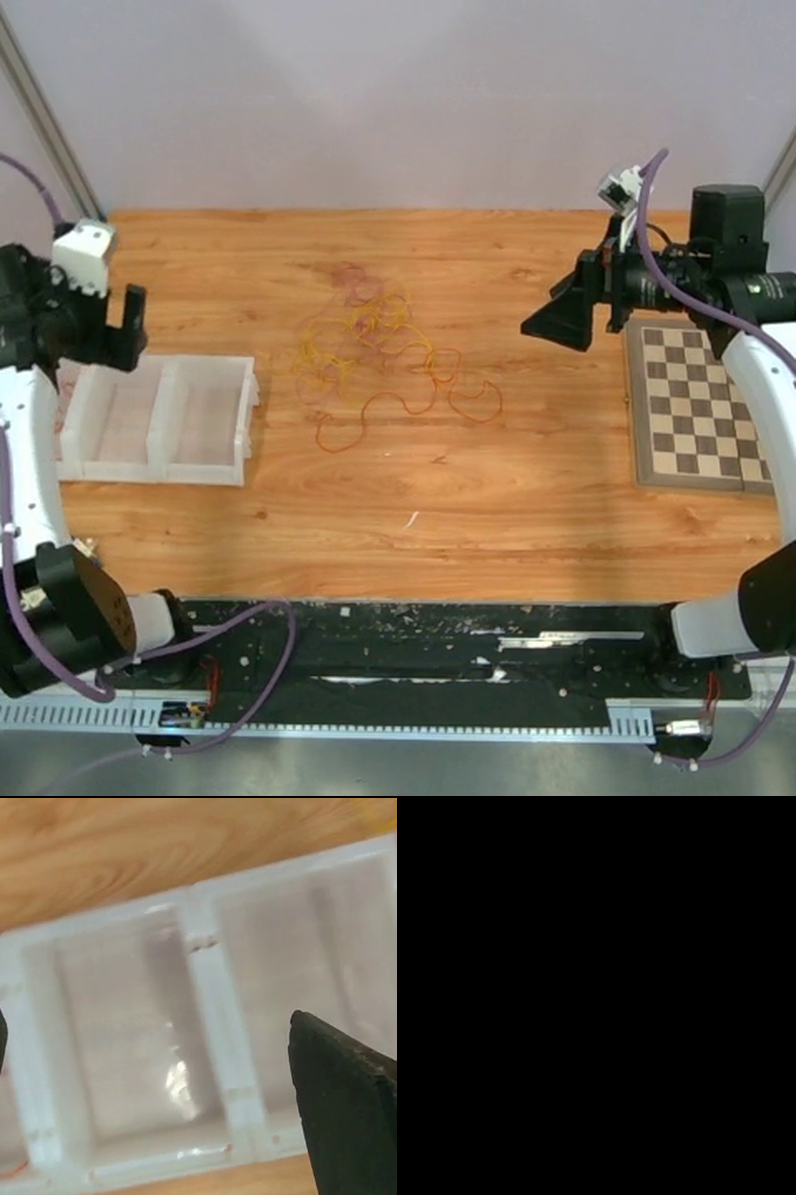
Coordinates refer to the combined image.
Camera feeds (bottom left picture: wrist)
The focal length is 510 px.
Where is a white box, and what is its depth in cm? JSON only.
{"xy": [300, 869], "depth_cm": 29.0}
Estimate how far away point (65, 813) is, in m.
0.39
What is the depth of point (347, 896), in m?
0.36
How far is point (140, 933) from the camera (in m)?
0.38
